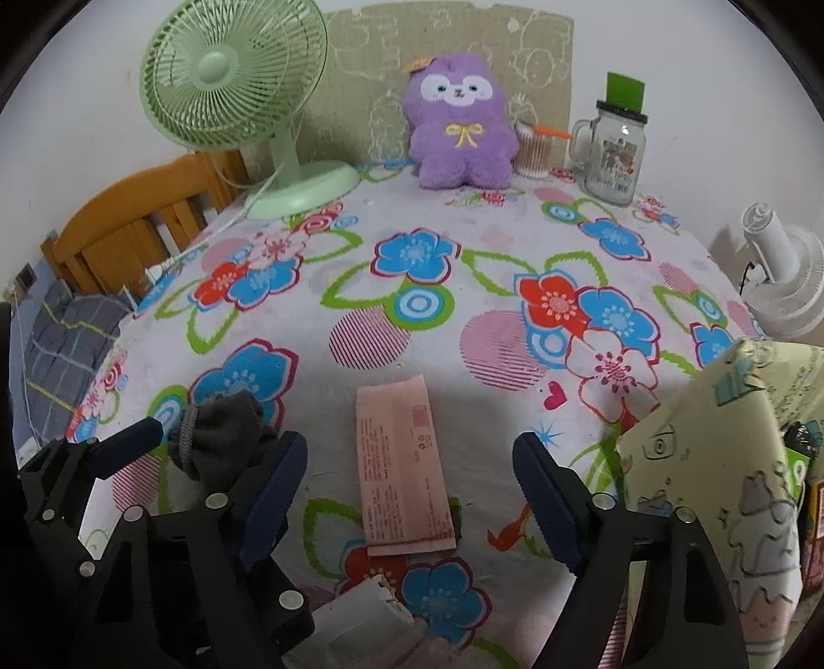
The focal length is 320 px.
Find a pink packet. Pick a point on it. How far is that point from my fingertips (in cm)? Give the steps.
Where the fingertips would meet: at (412, 439), depth ≈ 12.9 cm
Pink packet: at (402, 469), depth ≈ 14.2 cm
Ahead = object depth - fingertip depth = 14.2 - 12.9 = 1.3 cm
Right of the fingertips ≈ -0.4 cm
Down from the fingertips ≈ 1.8 cm
Distance = √(ahead² + right² + down²) = √(1.3² + (-0.4)² + 1.8²) = 2.3 cm
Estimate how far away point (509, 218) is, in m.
0.300
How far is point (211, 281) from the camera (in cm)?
27.4
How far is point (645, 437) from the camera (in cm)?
10.8
